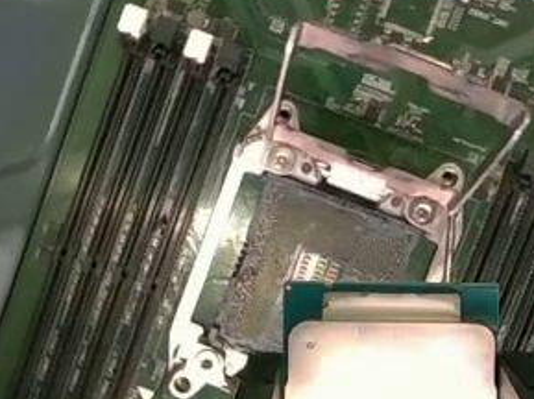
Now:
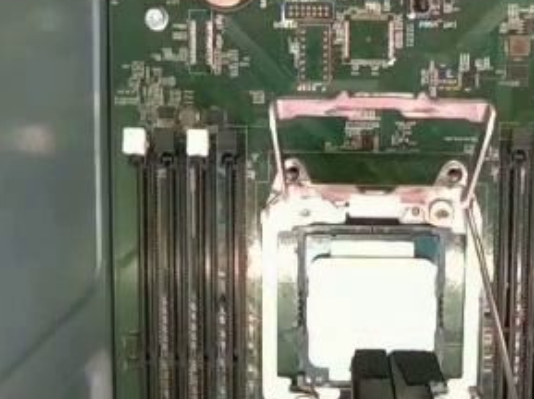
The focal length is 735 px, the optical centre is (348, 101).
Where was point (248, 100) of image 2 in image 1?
[265, 24]
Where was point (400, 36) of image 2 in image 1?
[445, 15]
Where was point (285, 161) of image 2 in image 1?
[282, 99]
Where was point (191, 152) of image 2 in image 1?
[187, 54]
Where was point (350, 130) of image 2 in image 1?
[359, 93]
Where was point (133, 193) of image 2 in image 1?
[112, 75]
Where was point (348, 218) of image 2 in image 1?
[323, 183]
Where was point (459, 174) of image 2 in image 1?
[454, 179]
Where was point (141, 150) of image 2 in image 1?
[136, 33]
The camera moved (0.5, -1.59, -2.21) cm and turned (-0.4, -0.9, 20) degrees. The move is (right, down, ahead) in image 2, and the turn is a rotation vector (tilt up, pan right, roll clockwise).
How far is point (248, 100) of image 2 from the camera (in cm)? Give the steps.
Same point in image 1: (265, 24)
Lens distortion: small
Without the rotation = (265, 24) rotated by (0.4, 0.9, -20) degrees = (254, 50)
Shift in y = 50 - 100 = -50 px
Pixels from centre = 50 - 101 = -51 px
Depth = (focal length * move down - pixels from centre * move ahead) / shift = (735 * (-1.59) - (-51) * (-2.21)) / (-50) = (-1168.65 - 112.71) / (-50) = -1281.36 / (-50) = 25.6 cm
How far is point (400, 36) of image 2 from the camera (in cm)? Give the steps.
Same point in image 1: (445, 15)
Lens distortion: small
Without the rotation = (445, 15) rotated by (0.4, 0.9, -20) degrees = (420, -20)
Shift in y = -20 - 36 = -56 px
Pixels from centre = -20 - 101 = -121 px
Depth = (focal length * move down - pixels from centre * move ahead) / shift = (735 * (-1.59) - (-121) * (-2.21)) / (-56) = (-1168.65 - 267.41) / (-56) = -1436.06 / (-56) = 25.6 cm
